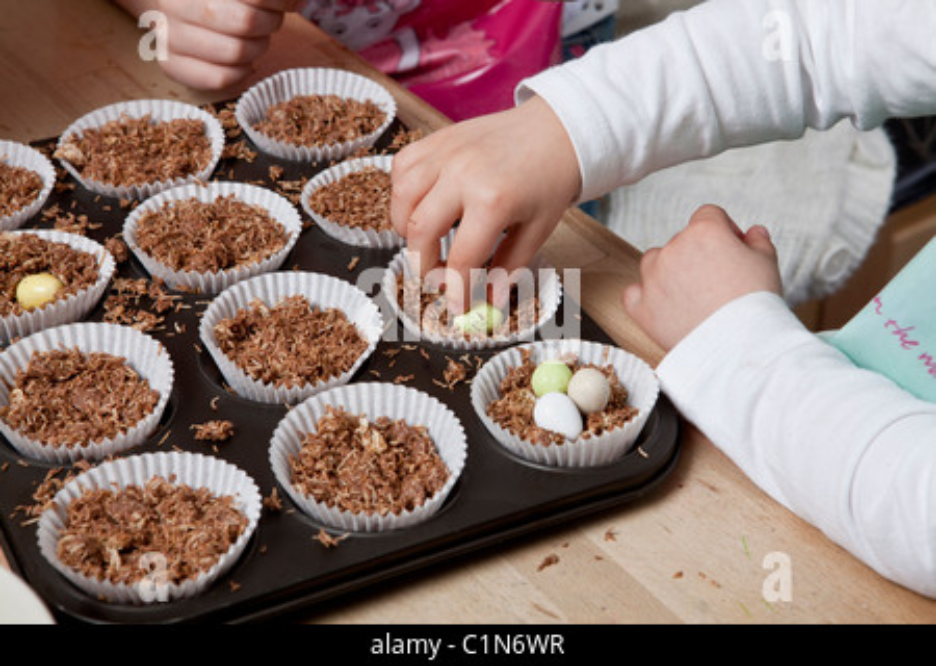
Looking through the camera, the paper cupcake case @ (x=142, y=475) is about 50 cm away.
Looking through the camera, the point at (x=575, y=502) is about 50 cm away.
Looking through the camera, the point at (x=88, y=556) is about 47 cm away.
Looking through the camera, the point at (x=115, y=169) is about 63 cm away.
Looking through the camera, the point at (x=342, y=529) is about 49 cm away.
